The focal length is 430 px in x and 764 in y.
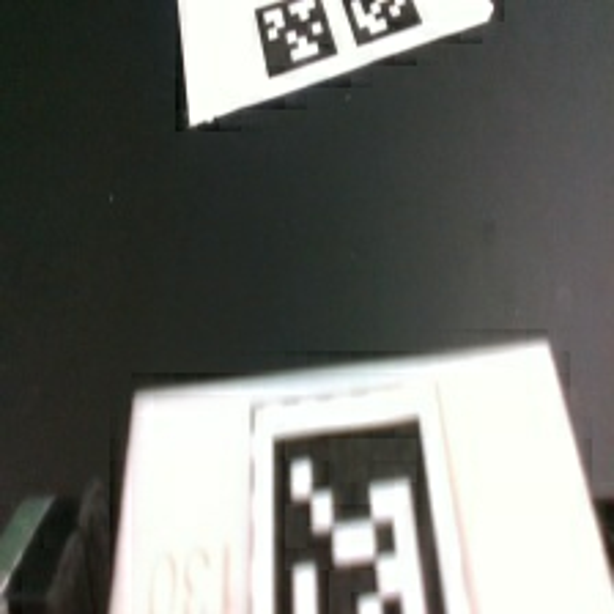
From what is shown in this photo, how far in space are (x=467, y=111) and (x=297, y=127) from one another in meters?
0.103

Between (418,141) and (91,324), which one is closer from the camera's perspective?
(91,324)

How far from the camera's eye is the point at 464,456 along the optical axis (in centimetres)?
5.5

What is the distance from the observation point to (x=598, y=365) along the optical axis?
19.8 centimetres

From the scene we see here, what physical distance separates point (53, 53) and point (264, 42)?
14.7 centimetres

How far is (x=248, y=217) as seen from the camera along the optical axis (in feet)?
0.781

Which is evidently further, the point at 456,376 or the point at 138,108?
the point at 138,108

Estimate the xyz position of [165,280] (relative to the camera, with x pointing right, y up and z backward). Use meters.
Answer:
(-0.075, 0.006, -0.224)

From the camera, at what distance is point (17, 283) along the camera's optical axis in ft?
0.744

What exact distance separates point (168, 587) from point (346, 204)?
0.652 feet

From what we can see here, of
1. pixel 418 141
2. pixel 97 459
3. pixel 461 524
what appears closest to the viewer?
pixel 461 524

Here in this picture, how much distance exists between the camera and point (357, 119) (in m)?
0.265

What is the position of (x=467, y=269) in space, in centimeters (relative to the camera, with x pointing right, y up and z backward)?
(7.9, 0.9, -22.0)

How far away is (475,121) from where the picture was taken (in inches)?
10.24

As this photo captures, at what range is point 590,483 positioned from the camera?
0.178 meters

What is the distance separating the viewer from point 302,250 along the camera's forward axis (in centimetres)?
22.8

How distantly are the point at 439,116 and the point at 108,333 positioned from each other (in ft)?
0.650

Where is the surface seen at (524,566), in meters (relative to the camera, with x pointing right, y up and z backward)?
(0.025, -0.017, -0.050)

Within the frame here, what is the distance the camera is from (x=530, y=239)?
8.89 inches

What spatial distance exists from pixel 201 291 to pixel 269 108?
3.46 inches

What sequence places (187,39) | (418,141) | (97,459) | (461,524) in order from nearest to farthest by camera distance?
(461,524)
(97,459)
(418,141)
(187,39)

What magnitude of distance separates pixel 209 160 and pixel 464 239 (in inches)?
5.76
